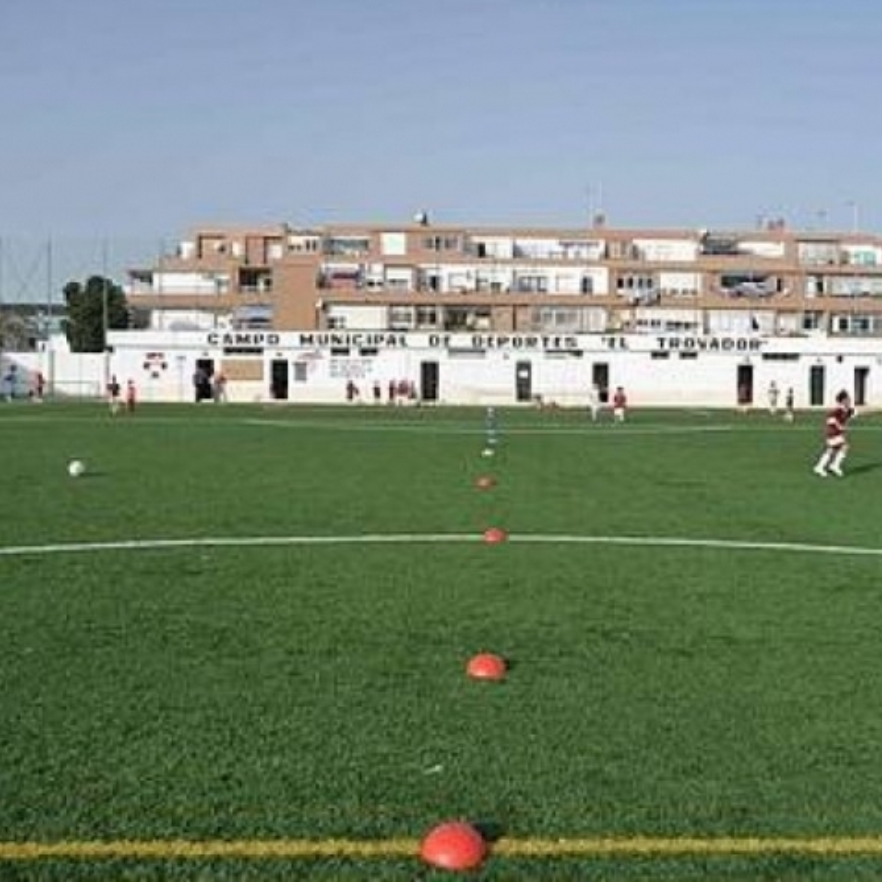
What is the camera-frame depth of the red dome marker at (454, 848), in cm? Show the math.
Opposite edges: (419, 847), (488, 847)
Actual span across the view: about 22.2 cm
Span in pixels = 488 - 419 = 69 px
Focal length: about 1240 px
Distance from the camera = focal length * actual span / span in pixels = 1240 * 22.2 / 69 = 399.0 cm
